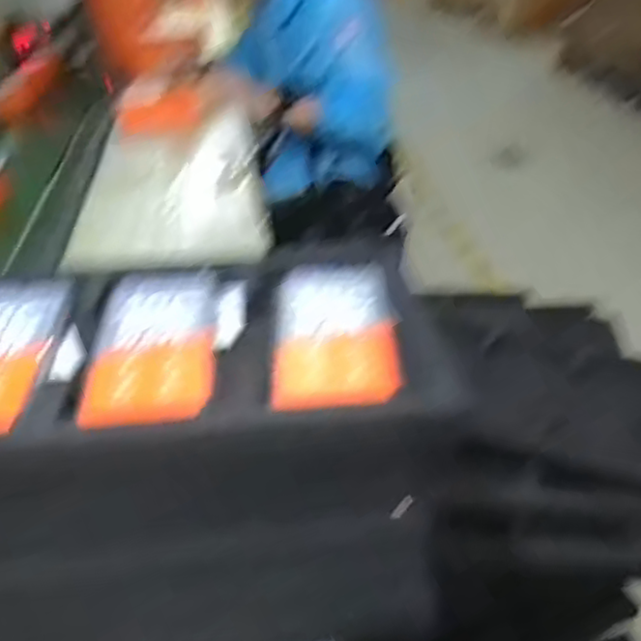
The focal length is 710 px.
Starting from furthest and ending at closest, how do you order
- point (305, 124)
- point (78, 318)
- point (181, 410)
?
point (305, 124), point (78, 318), point (181, 410)

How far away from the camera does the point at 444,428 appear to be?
44.4 centimetres

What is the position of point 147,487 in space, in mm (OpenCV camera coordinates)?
(-109, 106, 446)

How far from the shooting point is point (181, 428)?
1.393 feet

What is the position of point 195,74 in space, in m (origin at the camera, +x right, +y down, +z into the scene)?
(-0.345, -0.680, 1.989)

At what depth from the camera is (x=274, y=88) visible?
1672mm

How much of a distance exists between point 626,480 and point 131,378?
0.539 metres

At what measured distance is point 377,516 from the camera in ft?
1.530

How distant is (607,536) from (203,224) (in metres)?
0.856

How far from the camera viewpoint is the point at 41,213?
1.312 meters

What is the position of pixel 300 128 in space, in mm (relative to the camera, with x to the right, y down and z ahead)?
(-49, -463, 1718)

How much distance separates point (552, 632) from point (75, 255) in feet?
2.961

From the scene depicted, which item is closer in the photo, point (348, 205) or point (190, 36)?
point (348, 205)

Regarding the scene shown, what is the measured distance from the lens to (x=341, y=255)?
1.792 meters

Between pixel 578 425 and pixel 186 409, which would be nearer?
pixel 186 409

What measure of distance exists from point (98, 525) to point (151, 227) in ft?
2.879

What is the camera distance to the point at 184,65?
6.570 ft

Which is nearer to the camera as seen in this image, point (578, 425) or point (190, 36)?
point (578, 425)

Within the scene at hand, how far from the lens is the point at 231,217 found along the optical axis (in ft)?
4.259

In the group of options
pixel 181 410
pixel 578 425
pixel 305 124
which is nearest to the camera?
pixel 181 410

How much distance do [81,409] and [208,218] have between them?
89.7 cm

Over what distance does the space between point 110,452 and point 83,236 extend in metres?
0.850

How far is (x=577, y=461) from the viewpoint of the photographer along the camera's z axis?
755mm
